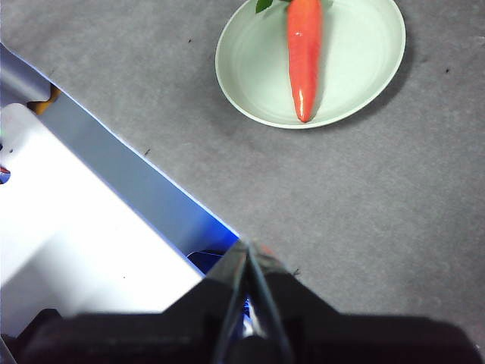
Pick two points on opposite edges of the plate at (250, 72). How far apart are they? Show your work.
True size ≈ 19.1 cm
Opposite edges: (215, 64), (399, 64)
Size in the image = 399 - 215 = 184 px
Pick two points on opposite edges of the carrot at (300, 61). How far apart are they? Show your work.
True size ≈ 3.1 cm
Opposite edges: (289, 61), (319, 61)
Size in the image = 319 - 289 = 30 px
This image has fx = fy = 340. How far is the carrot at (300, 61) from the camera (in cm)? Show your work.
Depth = focal length * true size / size in the image = 340 * 3.1 / 30 = 35.1 cm
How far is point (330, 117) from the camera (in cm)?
34.1
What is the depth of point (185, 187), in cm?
37.0
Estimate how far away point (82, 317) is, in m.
0.057
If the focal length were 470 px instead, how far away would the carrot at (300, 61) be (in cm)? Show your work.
Depth = focal length * true size / size in the image = 470 * 3.1 / 30 = 48.6 cm
